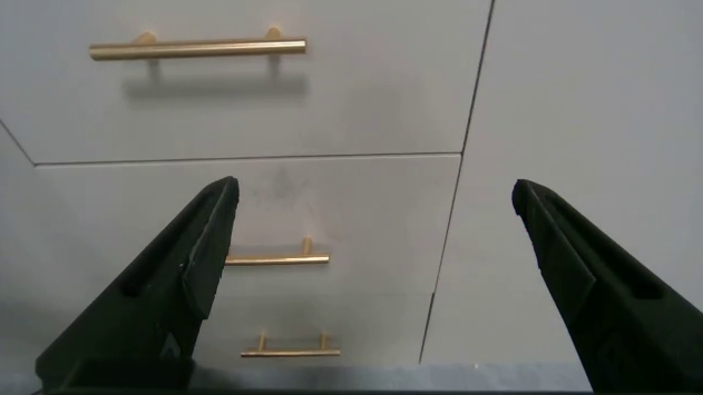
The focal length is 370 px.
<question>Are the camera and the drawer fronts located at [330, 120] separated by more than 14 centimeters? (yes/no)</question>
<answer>Yes</answer>
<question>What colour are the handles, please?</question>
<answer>Gold or brass-coloured</answer>
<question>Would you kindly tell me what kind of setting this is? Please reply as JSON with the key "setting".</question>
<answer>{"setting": "indoors, in front of a cabinet with drawers"}</answer>
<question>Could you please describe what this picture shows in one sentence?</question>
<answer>The picture shows pale drawer fronts with bar-shaped metallic handles, seen between the two dark fingers of a gripper.</answer>
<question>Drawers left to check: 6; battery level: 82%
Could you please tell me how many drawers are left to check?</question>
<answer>There are 6 drawers left to check.</answer>
